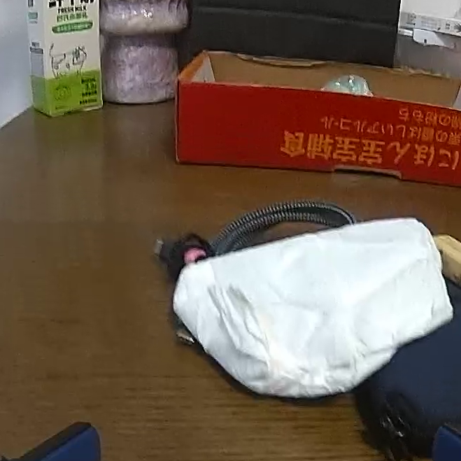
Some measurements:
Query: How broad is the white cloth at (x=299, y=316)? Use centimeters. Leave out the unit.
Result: 10.2
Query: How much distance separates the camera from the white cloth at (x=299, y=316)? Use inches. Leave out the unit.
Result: 8.1
